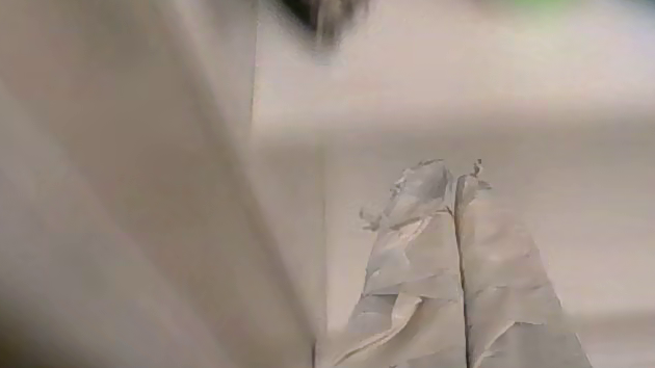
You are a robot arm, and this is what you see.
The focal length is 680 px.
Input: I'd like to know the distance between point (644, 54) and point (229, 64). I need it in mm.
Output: Around 295 mm, point to point.
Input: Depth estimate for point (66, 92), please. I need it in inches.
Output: About 13.3 in.
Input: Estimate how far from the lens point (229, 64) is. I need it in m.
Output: I'd estimate 0.449 m.
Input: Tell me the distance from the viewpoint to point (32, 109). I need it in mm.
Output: Looks like 324 mm.
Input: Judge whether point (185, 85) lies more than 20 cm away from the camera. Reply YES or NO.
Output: YES
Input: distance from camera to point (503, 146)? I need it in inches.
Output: Its depth is about 38.5 in.
